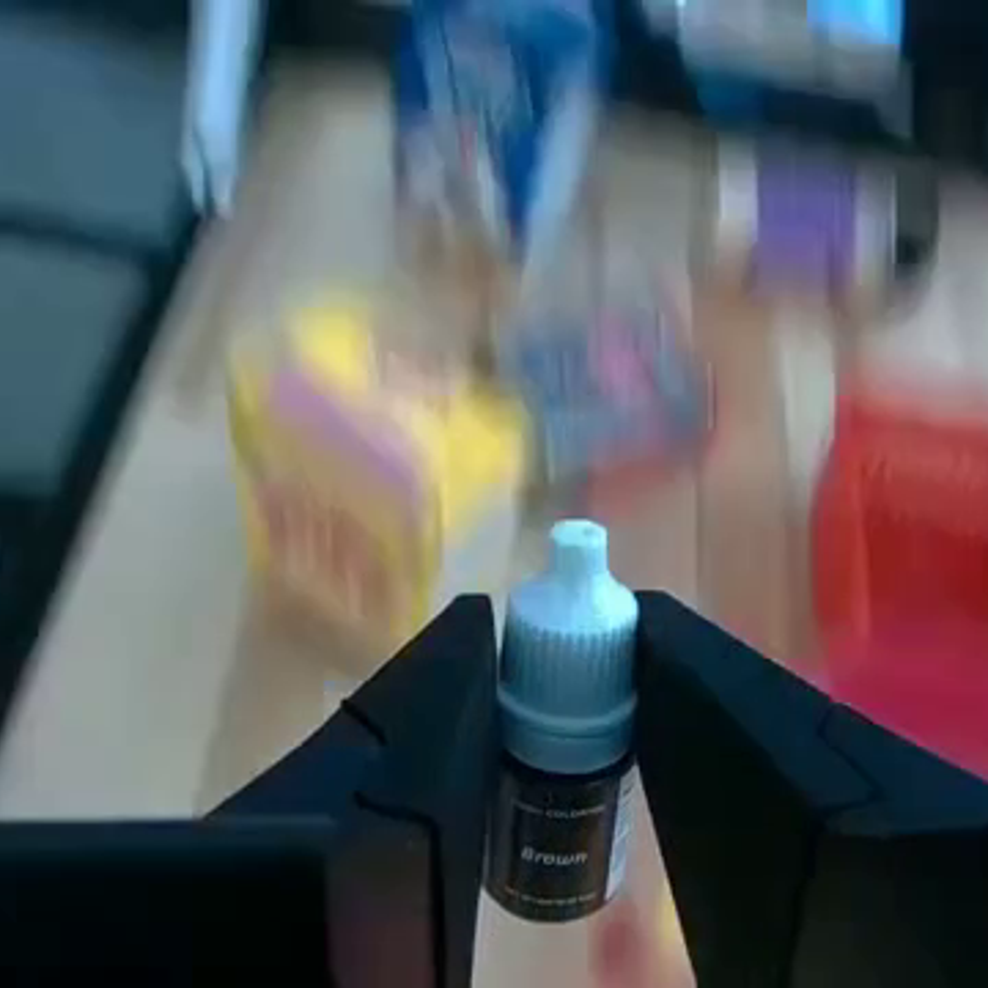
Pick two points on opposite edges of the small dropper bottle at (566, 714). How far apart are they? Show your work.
Actual size ≈ 4.7 cm
Edges: (553, 921), (580, 519)
Size in pixels = √((580 − 553)² + (921 − 519)²) = 403 px
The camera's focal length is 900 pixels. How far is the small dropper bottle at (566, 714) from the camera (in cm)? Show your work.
Distance = focal length × actual size ÷ size in pixels = 900 × 4.7 ÷ 403 = 10.5 cm
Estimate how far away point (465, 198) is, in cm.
39.8
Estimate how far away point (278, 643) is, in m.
0.316
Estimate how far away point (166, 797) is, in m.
0.284
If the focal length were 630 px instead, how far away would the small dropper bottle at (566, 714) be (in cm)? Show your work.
Distance = focal length × actual size ÷ size in pixels = 630 × 4.7 ÷ 403 = 7.3 cm
